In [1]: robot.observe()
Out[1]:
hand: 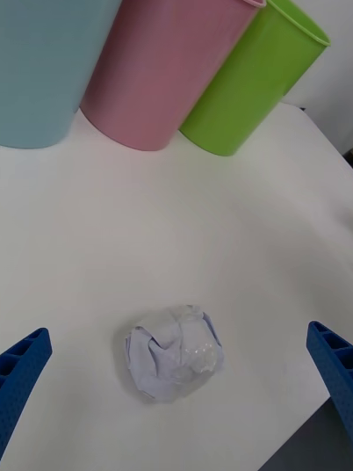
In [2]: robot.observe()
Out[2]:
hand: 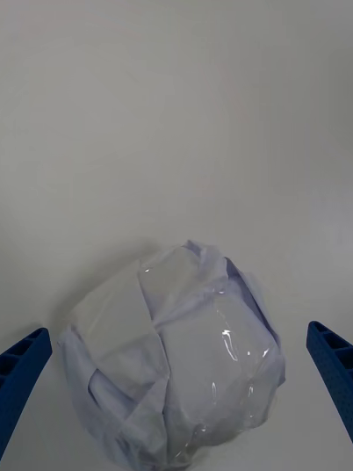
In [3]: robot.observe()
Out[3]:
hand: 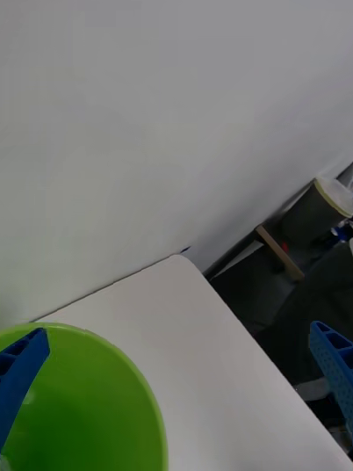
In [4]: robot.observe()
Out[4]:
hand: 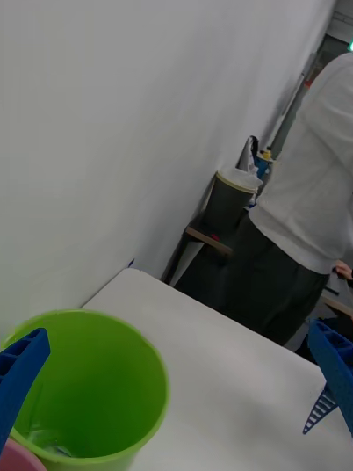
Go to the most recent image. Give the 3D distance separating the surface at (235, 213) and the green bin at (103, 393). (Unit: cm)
130.7 cm.
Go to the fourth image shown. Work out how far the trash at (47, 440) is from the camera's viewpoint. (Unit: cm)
44.8 cm.
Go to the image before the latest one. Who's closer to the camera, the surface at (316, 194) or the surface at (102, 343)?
The surface at (102, 343).
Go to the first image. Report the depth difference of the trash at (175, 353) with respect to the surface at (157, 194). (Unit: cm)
-20.1 cm.
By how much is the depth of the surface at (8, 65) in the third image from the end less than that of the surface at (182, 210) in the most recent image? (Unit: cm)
107.8 cm.
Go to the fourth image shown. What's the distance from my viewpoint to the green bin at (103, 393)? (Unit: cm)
43.5 cm.
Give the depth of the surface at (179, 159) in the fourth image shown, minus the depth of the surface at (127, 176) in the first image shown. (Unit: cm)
45.2 cm.
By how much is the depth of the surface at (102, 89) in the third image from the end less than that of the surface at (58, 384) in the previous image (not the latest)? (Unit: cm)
12.0 cm.
